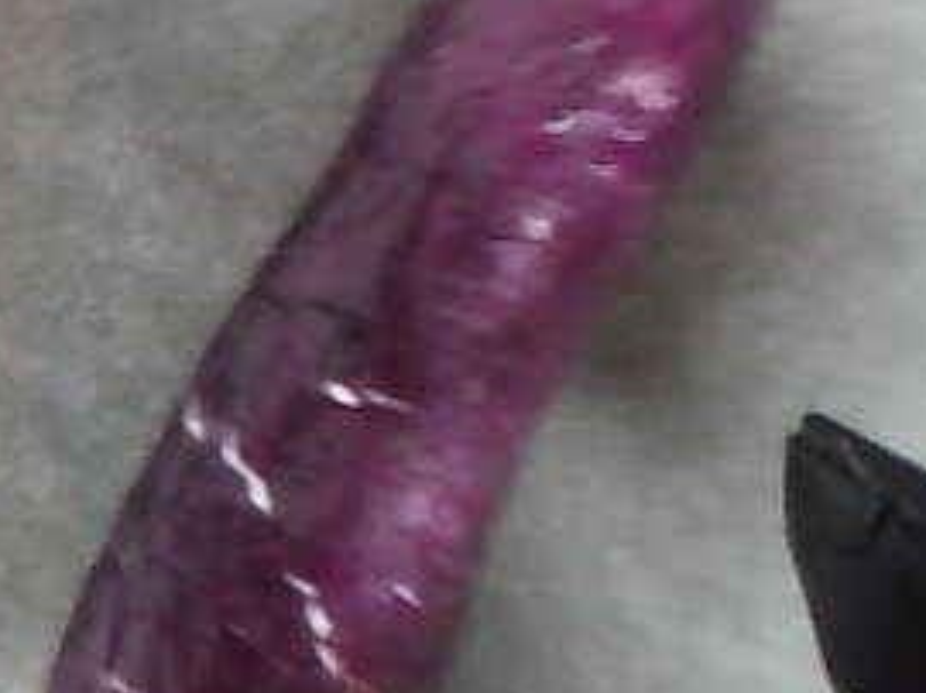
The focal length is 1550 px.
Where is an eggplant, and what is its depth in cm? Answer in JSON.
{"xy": [481, 276], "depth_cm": 16.2}
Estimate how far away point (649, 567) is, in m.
0.189
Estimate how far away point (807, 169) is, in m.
0.187
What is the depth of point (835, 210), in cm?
18.6
